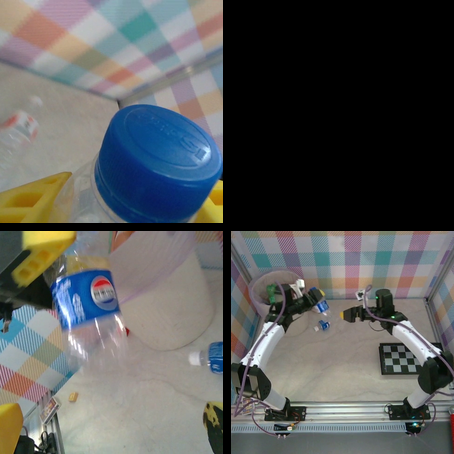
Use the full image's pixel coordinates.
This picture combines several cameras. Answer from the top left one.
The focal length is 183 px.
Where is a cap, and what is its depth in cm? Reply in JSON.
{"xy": [160, 158], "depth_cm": 5.3}
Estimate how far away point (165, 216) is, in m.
0.052
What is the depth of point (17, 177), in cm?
38.0
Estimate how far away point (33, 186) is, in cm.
7.3
